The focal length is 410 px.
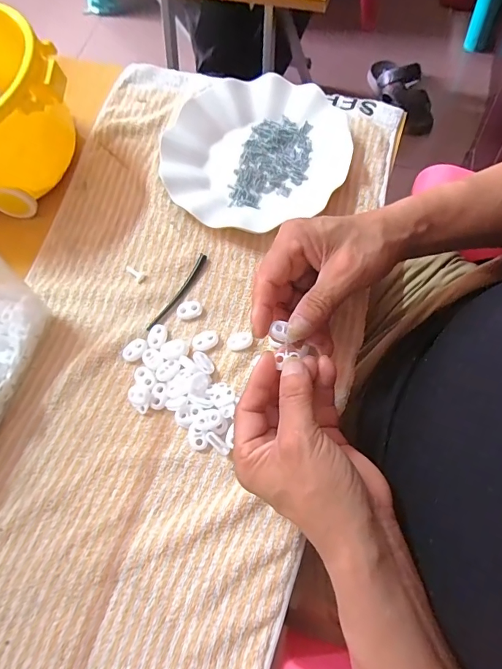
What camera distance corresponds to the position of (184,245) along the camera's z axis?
411mm

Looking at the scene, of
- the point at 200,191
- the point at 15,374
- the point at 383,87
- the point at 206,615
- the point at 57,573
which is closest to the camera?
the point at 206,615

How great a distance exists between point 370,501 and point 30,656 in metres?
0.27

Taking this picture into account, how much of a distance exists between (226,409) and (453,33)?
1.45 metres

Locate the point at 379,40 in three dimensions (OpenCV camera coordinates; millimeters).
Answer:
(384, -862, 1226)

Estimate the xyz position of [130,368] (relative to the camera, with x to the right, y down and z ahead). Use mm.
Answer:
(-102, 31, 372)

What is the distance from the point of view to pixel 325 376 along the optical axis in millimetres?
289

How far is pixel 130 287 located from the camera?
0.40 m

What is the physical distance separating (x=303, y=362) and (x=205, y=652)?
0.695ft

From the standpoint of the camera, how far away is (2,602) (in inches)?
12.56

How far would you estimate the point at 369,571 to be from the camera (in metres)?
0.22

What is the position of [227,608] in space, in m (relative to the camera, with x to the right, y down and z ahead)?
(-0.016, 0.196, 0.290)

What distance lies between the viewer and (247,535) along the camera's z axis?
30.6cm

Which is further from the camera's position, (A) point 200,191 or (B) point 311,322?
(A) point 200,191

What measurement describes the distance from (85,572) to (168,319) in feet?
0.69

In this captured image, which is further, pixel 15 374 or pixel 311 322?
pixel 15 374

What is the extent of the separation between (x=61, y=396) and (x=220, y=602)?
211 millimetres

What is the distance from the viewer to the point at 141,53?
153.9cm

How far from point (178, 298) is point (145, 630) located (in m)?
0.26

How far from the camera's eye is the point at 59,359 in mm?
387

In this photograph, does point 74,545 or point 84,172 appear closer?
point 74,545

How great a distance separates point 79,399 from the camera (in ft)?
1.21

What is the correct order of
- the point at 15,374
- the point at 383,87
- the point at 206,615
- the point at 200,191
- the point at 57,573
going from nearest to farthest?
the point at 206,615 < the point at 57,573 < the point at 15,374 < the point at 200,191 < the point at 383,87
